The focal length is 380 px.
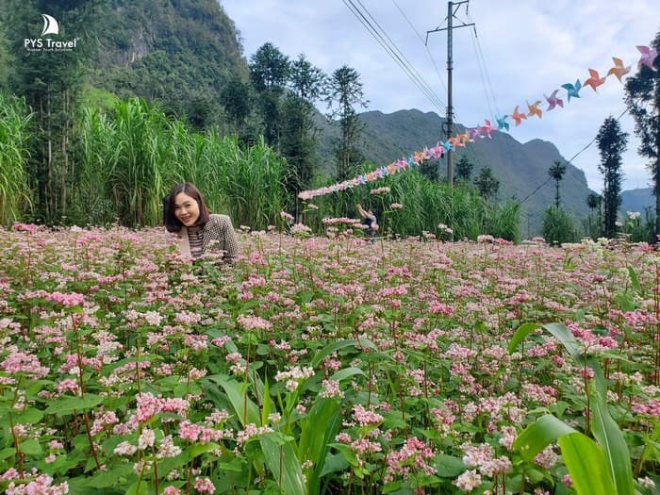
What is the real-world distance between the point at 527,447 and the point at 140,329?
4.84ft

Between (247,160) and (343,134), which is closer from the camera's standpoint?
(247,160)

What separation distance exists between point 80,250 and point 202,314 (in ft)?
7.96

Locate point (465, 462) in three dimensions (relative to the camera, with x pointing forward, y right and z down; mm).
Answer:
(1056, 372, 591)

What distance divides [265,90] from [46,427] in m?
48.3

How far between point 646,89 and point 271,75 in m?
38.4

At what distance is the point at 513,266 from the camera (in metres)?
5.12

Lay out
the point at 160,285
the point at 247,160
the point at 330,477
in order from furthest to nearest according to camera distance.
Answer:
the point at 247,160 → the point at 160,285 → the point at 330,477

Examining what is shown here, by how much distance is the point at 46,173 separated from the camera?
7949mm

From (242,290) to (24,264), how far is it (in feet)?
7.21

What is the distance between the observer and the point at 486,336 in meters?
2.73

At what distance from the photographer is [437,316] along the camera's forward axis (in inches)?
102

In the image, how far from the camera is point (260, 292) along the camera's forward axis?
2.93 meters

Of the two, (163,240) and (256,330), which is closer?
(256,330)

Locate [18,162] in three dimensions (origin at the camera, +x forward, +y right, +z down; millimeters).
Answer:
(6855, -5559, -1514)

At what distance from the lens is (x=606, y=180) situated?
40125 millimetres

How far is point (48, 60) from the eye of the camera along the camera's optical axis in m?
8.88

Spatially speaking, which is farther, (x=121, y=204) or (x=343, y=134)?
(x=343, y=134)

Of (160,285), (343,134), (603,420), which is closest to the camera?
(603,420)

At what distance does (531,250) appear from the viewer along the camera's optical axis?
6.02 m

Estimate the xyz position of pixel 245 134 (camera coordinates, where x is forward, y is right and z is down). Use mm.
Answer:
(36531, -8022, -10756)

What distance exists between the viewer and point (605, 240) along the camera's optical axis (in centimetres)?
398

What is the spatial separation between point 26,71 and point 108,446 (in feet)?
35.6
